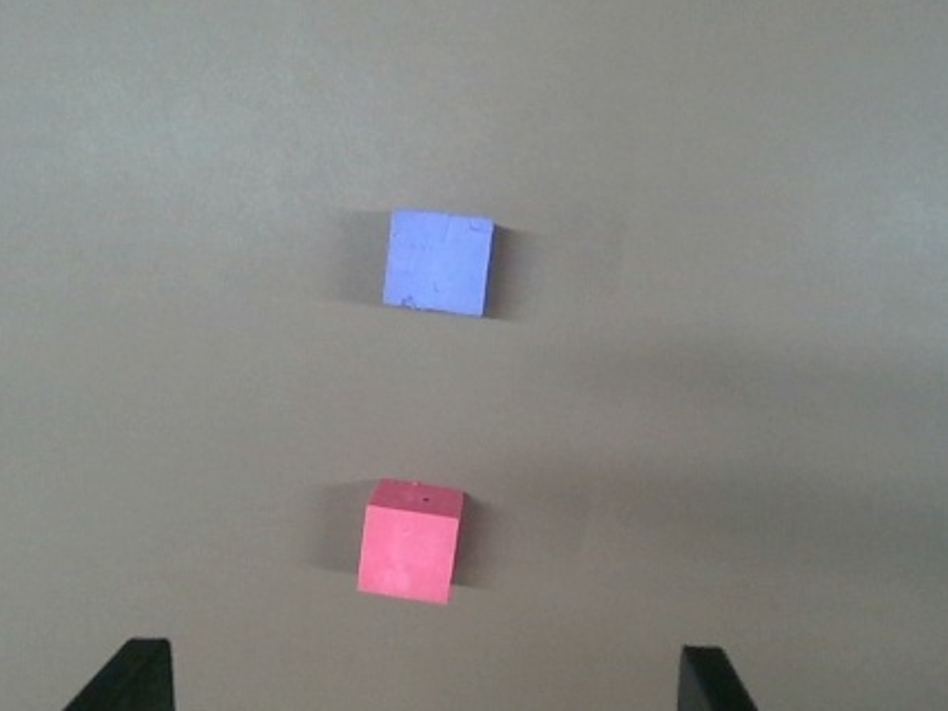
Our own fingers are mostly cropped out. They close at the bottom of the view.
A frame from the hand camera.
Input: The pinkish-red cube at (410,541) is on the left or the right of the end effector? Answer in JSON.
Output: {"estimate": "left"}
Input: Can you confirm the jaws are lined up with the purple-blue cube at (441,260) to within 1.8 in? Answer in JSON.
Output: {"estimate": false}
